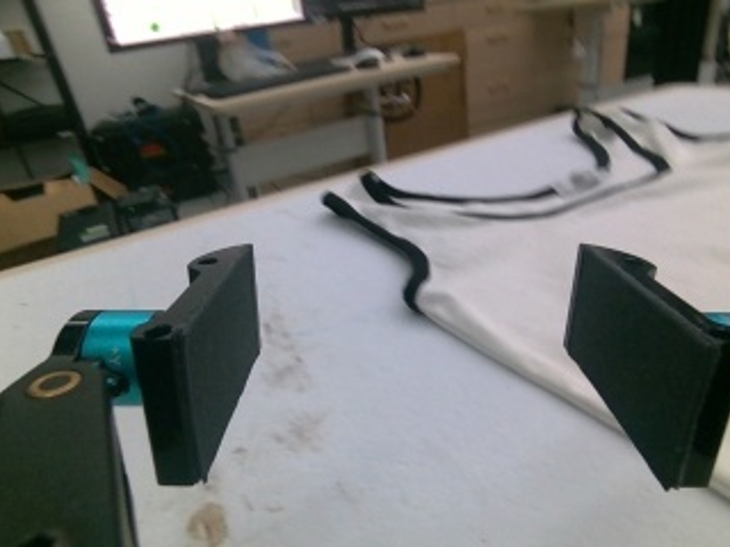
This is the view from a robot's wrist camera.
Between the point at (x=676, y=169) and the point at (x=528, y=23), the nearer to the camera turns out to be the point at (x=676, y=169).
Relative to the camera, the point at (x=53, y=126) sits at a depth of 2.53 m.
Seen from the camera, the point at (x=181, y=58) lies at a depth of 2.75 m.
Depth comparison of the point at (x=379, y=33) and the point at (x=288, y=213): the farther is the point at (x=379, y=33).
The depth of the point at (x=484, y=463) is 0.16 m.
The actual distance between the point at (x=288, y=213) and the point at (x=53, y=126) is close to 2.72 m.
